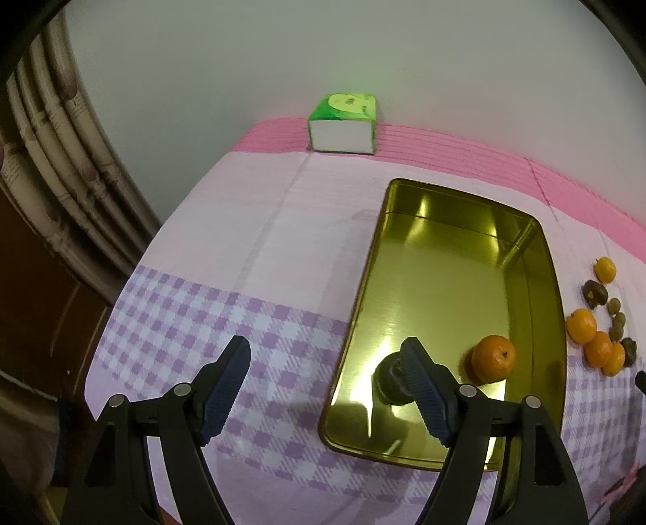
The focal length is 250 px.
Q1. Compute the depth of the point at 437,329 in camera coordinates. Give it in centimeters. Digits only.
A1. 18.9

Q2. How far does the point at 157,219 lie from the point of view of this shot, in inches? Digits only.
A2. 35.4

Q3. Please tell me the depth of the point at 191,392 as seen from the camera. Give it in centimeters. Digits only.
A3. 6.8

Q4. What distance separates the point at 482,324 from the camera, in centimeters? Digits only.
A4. 18.6

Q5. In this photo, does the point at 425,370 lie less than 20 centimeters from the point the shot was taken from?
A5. Yes.

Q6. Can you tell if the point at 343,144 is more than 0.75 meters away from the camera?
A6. No.

